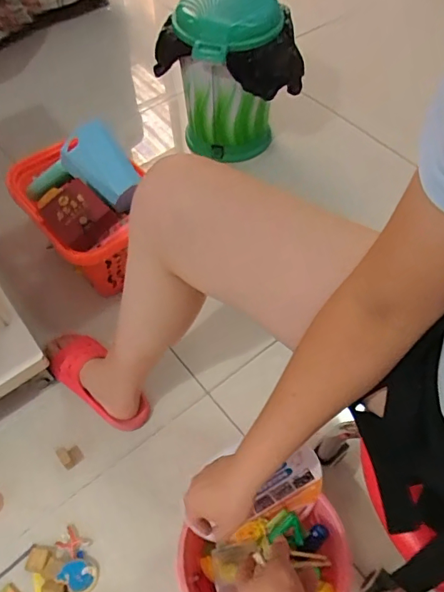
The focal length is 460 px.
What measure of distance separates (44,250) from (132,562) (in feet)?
2.483

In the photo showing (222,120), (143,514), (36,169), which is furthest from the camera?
(222,120)

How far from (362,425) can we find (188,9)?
990 millimetres

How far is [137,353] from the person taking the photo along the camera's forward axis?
0.652m

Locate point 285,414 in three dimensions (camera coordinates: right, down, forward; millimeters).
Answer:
(63, 119, 460)

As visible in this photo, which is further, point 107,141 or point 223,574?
point 107,141

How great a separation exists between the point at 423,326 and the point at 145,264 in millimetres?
310

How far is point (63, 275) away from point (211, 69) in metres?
0.620

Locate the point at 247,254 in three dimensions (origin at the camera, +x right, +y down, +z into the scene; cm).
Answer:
(3.1, -4.9, 55.1)

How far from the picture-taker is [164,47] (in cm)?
117.1

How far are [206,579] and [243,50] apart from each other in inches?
39.93

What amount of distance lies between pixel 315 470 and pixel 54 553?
0.434m

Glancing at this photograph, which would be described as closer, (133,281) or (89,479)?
(133,281)

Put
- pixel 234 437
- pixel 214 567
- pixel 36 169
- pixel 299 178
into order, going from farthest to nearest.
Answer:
1. pixel 299 178
2. pixel 36 169
3. pixel 234 437
4. pixel 214 567

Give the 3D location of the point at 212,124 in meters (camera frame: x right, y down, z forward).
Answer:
(-0.024, -0.453, 1.236)

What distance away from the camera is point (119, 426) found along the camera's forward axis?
83.8 centimetres

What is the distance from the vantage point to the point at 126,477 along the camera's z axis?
800mm

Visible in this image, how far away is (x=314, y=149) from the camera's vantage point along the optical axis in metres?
1.468

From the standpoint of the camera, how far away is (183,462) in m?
0.829

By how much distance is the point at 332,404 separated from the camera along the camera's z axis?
44.7 centimetres

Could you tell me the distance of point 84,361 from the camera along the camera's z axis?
2.748ft

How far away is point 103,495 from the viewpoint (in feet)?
2.553

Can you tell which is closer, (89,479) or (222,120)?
(89,479)
